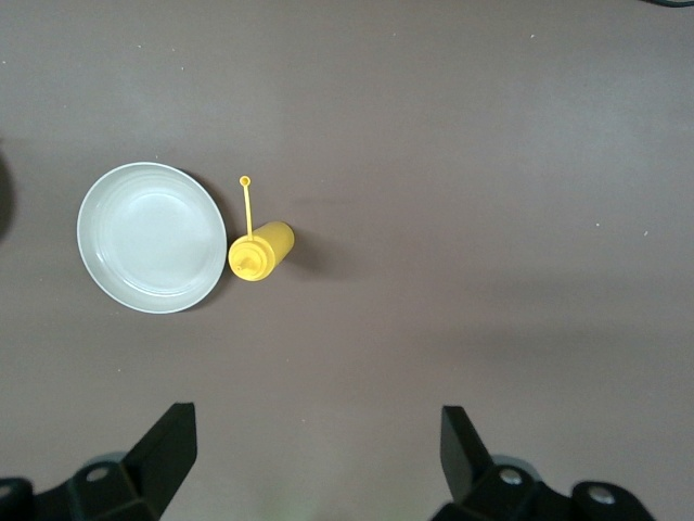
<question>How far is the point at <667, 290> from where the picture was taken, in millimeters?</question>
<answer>About 549 mm.</answer>
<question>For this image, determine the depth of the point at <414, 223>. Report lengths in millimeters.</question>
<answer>About 545 mm.</answer>
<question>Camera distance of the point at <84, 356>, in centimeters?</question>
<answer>About 60.4 cm.</answer>
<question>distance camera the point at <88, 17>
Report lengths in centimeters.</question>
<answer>About 51.1 cm.</answer>
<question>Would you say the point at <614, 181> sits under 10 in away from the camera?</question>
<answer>No.</answer>
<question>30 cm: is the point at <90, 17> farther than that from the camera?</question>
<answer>Yes.</answer>
